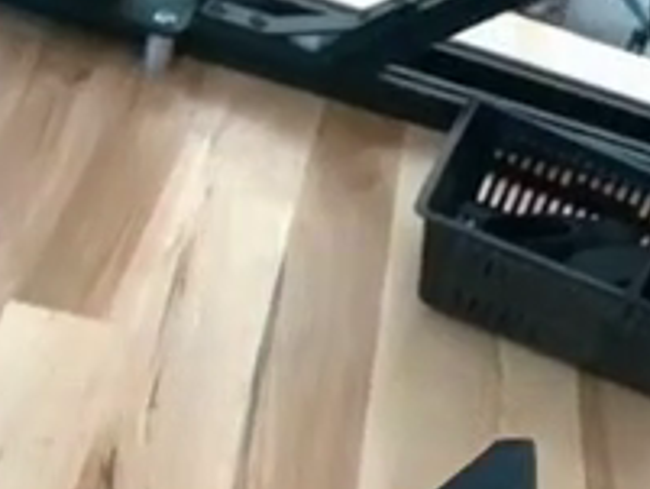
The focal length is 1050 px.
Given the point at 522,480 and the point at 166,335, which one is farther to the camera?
the point at 166,335

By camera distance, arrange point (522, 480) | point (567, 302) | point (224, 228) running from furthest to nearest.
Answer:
point (224, 228), point (567, 302), point (522, 480)

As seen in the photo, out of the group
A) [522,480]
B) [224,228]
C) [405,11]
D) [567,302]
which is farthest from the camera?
[405,11]

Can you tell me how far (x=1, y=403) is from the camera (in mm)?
374

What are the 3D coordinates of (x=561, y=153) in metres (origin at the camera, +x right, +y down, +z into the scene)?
(0.115, -0.045, 0.506)

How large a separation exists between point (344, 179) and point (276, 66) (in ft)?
0.28

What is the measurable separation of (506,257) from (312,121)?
0.565ft

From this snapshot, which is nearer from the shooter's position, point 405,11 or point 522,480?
point 522,480

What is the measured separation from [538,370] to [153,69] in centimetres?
24.8

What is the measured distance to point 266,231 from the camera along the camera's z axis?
0.48 metres

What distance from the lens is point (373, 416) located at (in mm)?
403

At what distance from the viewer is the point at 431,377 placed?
42.6 cm

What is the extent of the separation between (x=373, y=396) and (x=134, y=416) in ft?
0.29

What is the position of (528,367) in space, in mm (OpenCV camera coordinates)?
(87, 53, 444)

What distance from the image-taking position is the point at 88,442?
36.8 centimetres

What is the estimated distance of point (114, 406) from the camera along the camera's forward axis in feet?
1.25

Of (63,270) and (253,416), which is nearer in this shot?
(253,416)

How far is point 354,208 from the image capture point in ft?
1.66

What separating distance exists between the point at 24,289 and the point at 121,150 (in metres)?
0.10

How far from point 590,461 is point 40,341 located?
208 mm

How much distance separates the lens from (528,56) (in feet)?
2.16

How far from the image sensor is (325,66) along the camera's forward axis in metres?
0.57

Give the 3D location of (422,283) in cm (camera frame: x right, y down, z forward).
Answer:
(4.1, 1.6, 44.7)
